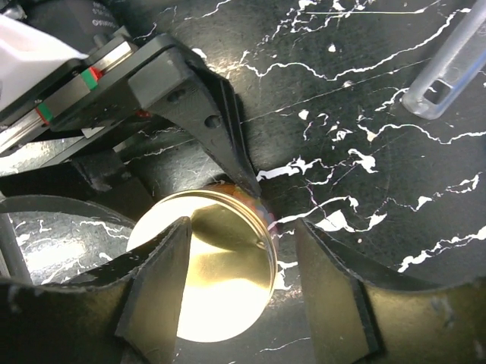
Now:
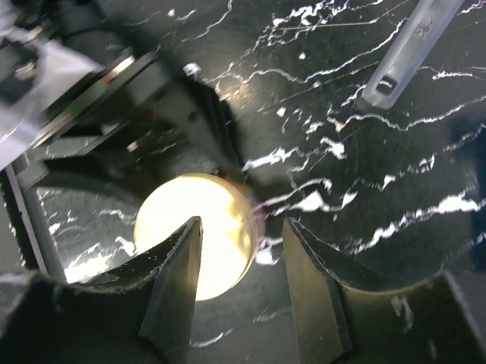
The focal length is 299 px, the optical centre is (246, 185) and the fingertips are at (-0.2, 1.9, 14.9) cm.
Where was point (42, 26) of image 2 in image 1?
out of view
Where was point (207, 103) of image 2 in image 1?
[224, 103]
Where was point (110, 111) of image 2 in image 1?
[99, 112]
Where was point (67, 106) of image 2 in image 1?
[35, 106]
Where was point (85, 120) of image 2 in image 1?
[64, 125]
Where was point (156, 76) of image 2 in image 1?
[170, 70]
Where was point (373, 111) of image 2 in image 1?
[413, 119]
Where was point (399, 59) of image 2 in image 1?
[456, 61]
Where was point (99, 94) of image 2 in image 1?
[85, 91]
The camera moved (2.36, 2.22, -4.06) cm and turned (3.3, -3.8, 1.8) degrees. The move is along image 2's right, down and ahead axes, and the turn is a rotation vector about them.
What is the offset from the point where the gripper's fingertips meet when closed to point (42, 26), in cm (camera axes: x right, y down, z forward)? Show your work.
In image 1: out of view, so can't triangulate
Estimated depth ~ 16.3 cm
Right of the camera ~ -11.3 cm
Down from the camera ~ -8.8 cm
From the fingertips = (right, down, depth) - fingertips = (-11.3, -8.8, 16.3) - (-0.2, 1.9, 14.9) = (-11.1, -10.7, 1.4) cm
Would the fingertips close on that exact spot? no
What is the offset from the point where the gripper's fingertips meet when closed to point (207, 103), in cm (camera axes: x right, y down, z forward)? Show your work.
In image 1: (224, 103)
Lens distortion: small
Corrected for the turn = (224, 103) rotated by (-3.3, 3.8, -1.8) degrees = (242, 122)
Parallax in x = 242 - 207 = 35 px
Pixels from centre = 242 - 246 = -4 px
Depth = (focal length * move right - pixels from centre * move ahead) / parallax = (299 * 2.36 - (-4) * (-4.06)) / 35 = (705.64 - 16.24) / 35 = 689.4 / 35 = 19.7 cm
Right of the camera = (x - centre x) * depth / focal length = (207 - 246) * 19.7 / 299 = -2.6 cm
Down from the camera = (y - centre y) * depth / focal length = (103 - 185) * 19.7 / 299 = -5.4 cm
From the fingertips = (right, down, depth) - fingertips = (-2.6, -5.4, 19.7) - (-0.2, 1.9, 14.9) = (-2.4, -7.3, 4.8) cm
Would the fingertips close on that exact spot? no
